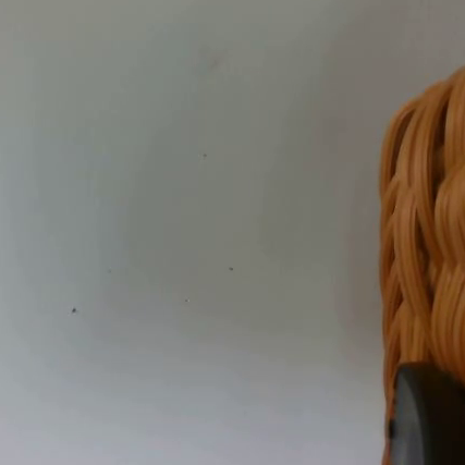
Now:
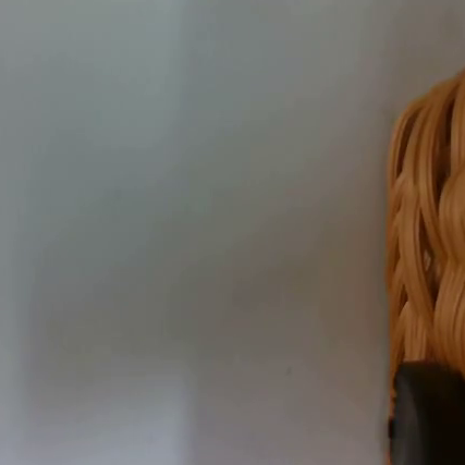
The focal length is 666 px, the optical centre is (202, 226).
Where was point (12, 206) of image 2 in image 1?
[379, 104]
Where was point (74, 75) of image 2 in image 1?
[419, 51]
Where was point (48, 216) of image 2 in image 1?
[392, 114]
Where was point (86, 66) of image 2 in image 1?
[425, 49]
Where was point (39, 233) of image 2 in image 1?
[386, 121]
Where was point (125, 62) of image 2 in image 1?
[440, 52]
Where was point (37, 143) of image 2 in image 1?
[397, 78]
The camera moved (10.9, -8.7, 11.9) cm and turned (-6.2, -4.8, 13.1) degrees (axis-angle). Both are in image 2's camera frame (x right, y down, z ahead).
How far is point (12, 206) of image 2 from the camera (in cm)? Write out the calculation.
Same point in image 1: (379, 104)
Lens distortion: small
Without the rotation = (379, 104) rotated by (6.2, 4.8, -13.1) degrees = (403, -22)
Parallax in x = 403 - 12 = 391 px
Pixels from centre = 403 - 202 = 201 px
Depth = (focal length * move right - pixels from centre * move ahead) / parallax = (666 * 10.9 - 201 * 11.9) / 391 = (7259.4 - 2391.9) / 391 = 4867.5 / 391 = 12.4 cm
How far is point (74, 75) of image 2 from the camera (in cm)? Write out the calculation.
Same point in image 1: (419, 51)
Lens distortion: small
Without the rotation = (419, 51) rotated by (6.2, 4.8, -13.1) degrees = (435, -90)
Parallax in x = 435 - 74 = 361 px
Pixels from centre = 435 - 202 = 233 px
Depth = (focal length * move right - pixels from centre * move ahead) / parallax = (666 * 10.9 - 233 * 11.9) / 361 = (7259.4 - 2772.7) / 361 = 4486.7 / 361 = 12.4 cm
